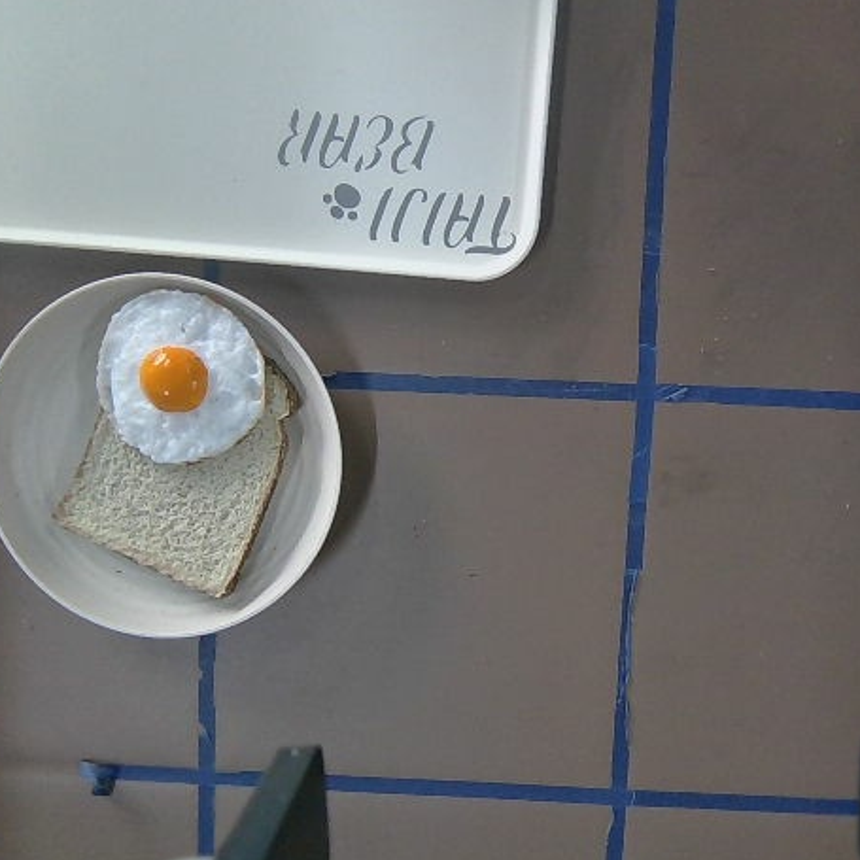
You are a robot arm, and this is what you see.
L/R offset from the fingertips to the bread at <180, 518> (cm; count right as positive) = -20.4
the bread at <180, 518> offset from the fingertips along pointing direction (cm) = 32.5
